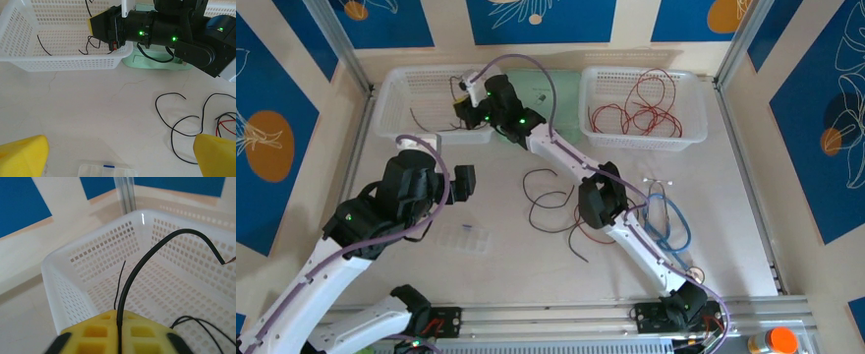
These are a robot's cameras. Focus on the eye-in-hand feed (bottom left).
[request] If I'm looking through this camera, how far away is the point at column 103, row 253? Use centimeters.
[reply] 32.9 centimeters
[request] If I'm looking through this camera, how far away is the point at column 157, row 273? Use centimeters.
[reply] 31.3 centimeters
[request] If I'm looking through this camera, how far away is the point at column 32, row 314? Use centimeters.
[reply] 31.8 centimeters
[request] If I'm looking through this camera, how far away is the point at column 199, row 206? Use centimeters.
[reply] 29.2 centimeters
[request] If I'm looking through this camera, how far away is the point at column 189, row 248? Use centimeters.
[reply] 27.3 centimeters
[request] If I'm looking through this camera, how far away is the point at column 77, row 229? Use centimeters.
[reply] 44.3 centimeters
